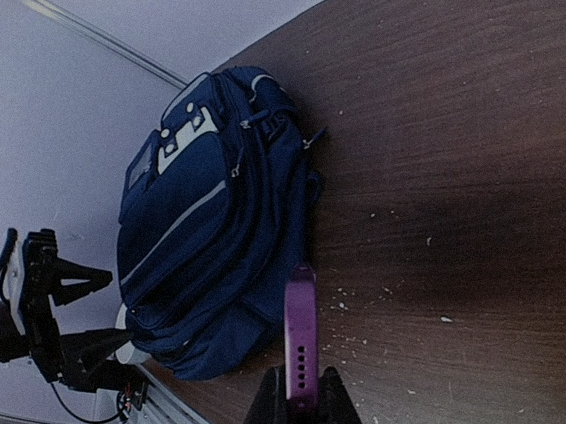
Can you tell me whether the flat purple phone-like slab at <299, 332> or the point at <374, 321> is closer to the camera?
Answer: The flat purple phone-like slab at <299, 332> is closer.
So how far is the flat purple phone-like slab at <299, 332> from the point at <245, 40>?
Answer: It's about 793 mm.
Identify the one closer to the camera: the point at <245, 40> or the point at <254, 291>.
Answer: That's the point at <254, 291>.
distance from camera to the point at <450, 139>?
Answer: Its depth is about 282 mm.
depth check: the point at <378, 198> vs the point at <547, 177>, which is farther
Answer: The point at <378, 198> is further.
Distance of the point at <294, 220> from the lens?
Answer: That's 354 mm.
